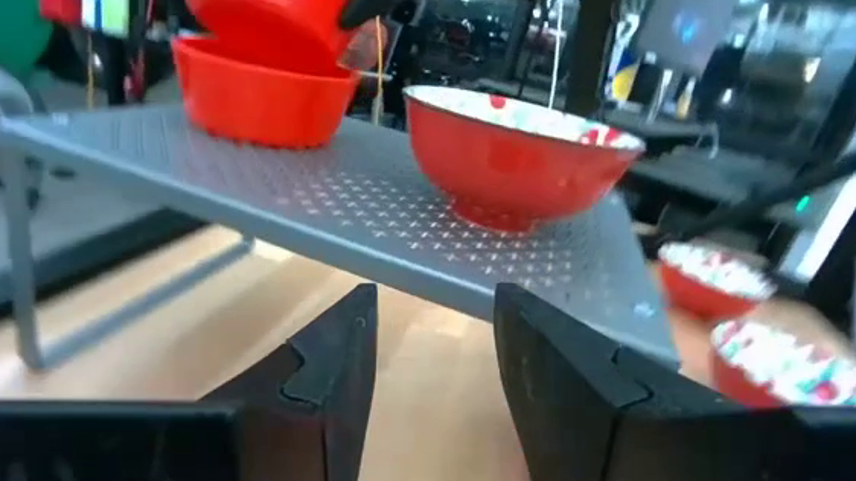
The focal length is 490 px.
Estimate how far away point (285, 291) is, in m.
0.442
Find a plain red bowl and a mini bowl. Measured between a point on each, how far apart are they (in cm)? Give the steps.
Plain red bowl: at (265, 99), depth ≈ 30.4 cm
Mini bowl: at (774, 370), depth ≈ 41.8 cm
Difference in the image plane ≈ 45.4 cm
Depth difference = 41.8 - 30.4 = 11.4 cm
Distance = √(difference in the image plane² + depth difference²) = √(45.4² + 11.4²) = 46.8 cm
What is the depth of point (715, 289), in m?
0.538
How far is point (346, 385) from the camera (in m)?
0.069
